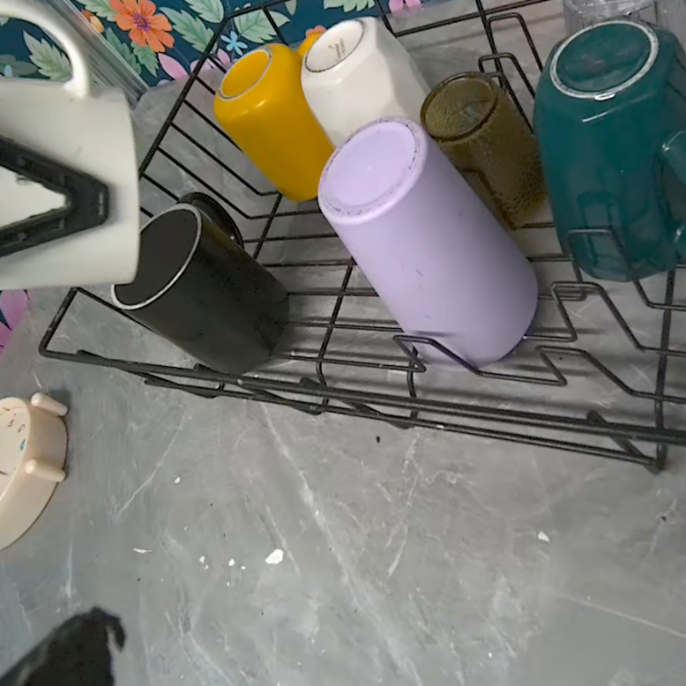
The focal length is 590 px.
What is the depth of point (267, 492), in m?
0.42
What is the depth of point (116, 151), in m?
0.24
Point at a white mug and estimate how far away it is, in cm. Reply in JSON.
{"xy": [366, 84], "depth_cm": 37.4}
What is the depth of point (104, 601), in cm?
43.7
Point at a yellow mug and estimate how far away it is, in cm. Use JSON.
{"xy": [265, 116], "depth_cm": 44.7}
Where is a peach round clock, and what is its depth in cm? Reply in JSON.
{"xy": [1, 473], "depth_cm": 52.5}
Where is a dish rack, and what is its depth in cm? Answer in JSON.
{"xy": [671, 359], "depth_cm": 33.2}
